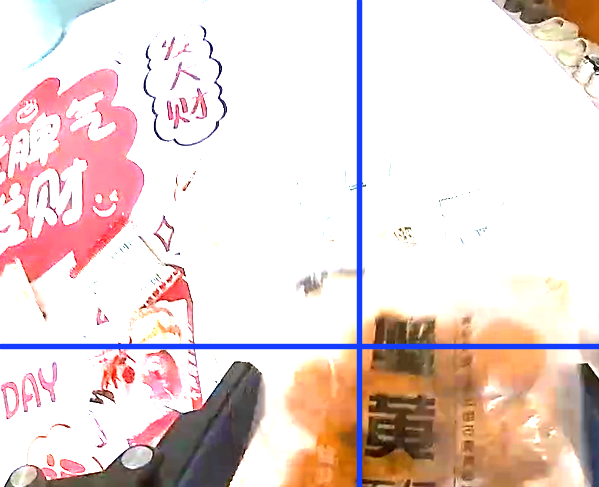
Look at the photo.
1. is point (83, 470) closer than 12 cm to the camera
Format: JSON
{"estimate": false}
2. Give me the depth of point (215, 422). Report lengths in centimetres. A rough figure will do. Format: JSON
{"estimate_cm": 9}
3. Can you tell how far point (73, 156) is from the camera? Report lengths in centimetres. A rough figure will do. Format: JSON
{"estimate_cm": 41}
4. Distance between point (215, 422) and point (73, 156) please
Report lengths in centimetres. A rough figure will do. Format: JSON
{"estimate_cm": 41}
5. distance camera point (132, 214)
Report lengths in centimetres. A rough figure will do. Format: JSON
{"estimate_cm": 36}
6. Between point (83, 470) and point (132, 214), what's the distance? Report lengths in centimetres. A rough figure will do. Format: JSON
{"estimate_cm": 21}
